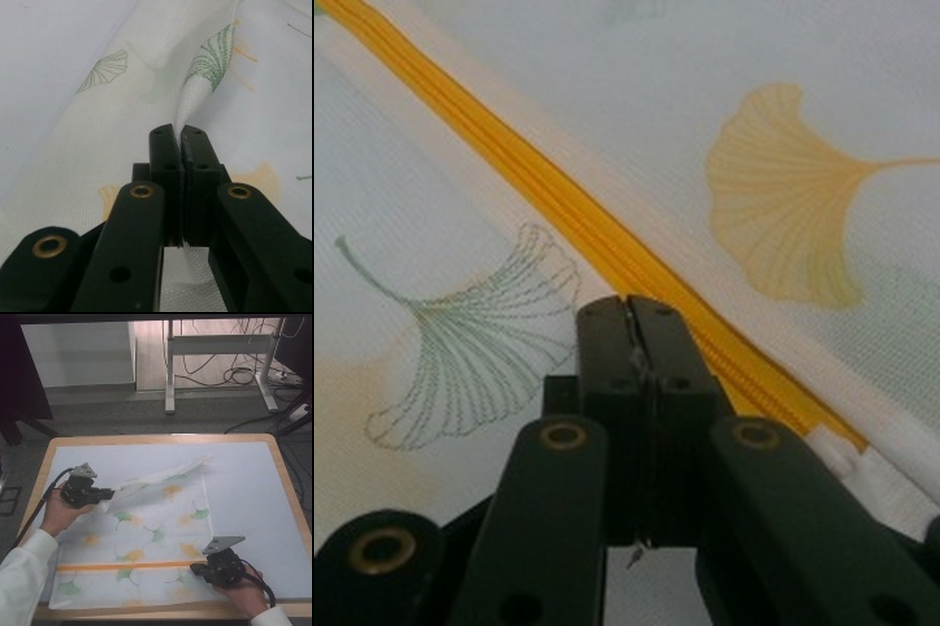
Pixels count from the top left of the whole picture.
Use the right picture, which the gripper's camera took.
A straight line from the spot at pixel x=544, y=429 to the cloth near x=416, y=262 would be 7 centimetres long.
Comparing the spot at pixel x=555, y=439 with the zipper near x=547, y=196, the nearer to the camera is the spot at pixel x=555, y=439.
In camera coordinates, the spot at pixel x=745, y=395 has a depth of 10 centimetres.
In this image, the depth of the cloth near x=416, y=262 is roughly 12 centimetres.
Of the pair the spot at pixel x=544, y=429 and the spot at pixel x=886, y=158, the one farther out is the spot at pixel x=886, y=158.
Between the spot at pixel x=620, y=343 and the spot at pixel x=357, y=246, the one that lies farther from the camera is the spot at pixel x=357, y=246.
